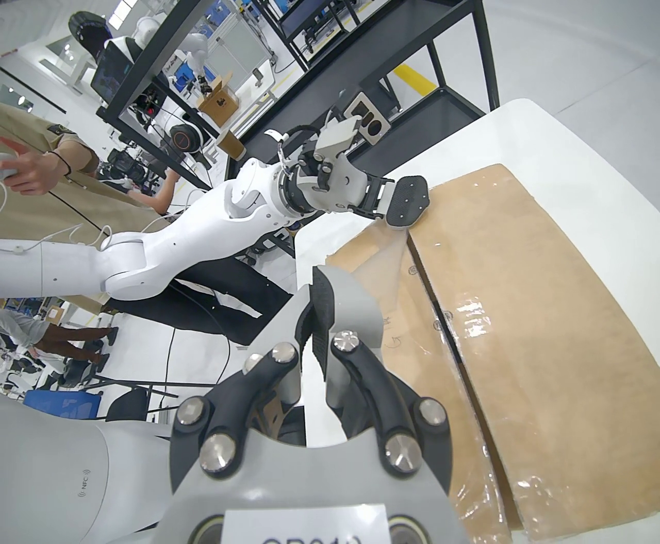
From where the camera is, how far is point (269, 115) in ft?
2.969

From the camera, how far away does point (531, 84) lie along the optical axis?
1086 mm

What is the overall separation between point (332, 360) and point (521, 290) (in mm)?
207

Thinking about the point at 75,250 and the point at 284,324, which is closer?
the point at 284,324

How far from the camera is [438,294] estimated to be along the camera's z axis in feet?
0.772

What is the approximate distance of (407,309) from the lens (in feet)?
0.839

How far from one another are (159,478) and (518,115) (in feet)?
3.246

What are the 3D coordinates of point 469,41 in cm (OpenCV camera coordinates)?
(94.1, -147.5, 146.4)

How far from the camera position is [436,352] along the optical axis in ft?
0.731

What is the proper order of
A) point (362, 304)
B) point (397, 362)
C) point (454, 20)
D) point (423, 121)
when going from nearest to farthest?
point (362, 304)
point (397, 362)
point (454, 20)
point (423, 121)

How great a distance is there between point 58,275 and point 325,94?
734 mm

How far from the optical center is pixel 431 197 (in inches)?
11.59

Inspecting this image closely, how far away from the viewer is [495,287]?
8.48 inches

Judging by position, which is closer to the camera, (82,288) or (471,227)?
(471,227)

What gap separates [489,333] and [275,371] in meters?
0.196

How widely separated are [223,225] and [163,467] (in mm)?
488

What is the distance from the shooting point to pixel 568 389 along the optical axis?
0.531 ft

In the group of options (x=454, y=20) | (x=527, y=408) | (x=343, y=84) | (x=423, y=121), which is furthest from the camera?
(x=423, y=121)

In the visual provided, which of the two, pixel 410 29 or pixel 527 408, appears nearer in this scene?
pixel 527 408

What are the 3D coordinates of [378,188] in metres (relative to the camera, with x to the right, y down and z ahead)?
(0.063, -0.094, 0.285)

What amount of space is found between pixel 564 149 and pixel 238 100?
7.064 feet

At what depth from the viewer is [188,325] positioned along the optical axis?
0.903m

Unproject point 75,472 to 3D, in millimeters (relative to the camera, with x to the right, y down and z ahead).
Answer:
(-370, 300, 337)
